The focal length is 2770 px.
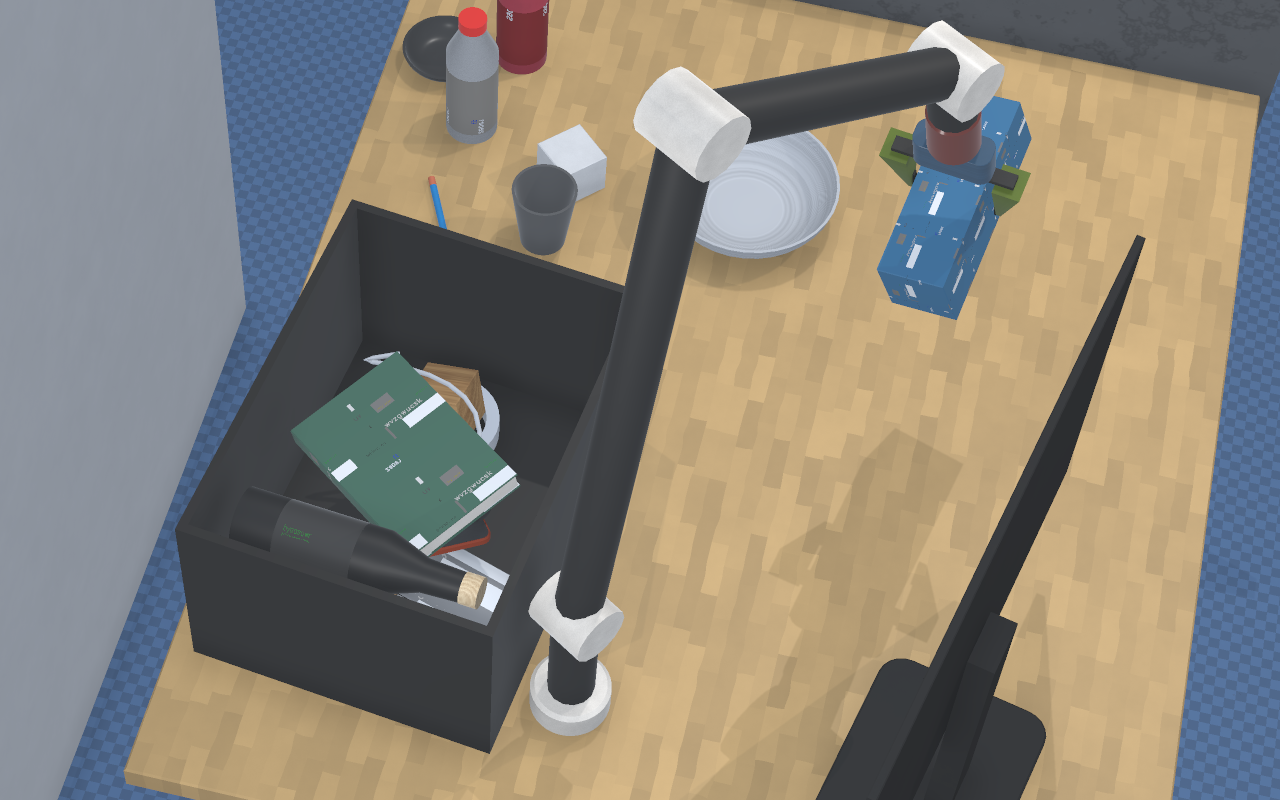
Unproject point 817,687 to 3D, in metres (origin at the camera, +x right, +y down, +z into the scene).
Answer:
(0.169, 0.274, 2.634)

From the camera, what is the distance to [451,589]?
2.452m

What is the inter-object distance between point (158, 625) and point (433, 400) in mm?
1157

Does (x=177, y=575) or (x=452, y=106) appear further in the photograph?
(x=177, y=575)

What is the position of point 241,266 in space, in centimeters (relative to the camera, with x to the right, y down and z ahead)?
(-55.1, -18.5, 382.8)

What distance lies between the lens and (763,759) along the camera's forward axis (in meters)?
2.588

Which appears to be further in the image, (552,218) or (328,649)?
(552,218)

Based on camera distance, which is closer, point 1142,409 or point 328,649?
point 328,649

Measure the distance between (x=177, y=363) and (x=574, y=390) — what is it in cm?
98.1

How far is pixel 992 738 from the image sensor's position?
260.3 centimetres

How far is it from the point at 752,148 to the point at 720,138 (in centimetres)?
100.7

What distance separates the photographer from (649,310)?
6.994 feet

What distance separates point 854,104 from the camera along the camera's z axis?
2.135 metres

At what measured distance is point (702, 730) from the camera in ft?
8.534

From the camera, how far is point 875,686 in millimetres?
2627

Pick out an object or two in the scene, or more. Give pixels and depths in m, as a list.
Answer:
- book (405, 456): 2.554 m
- bottle (348, 548): 2.454 m

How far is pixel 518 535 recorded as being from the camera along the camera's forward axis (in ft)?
8.883

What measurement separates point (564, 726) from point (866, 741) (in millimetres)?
284
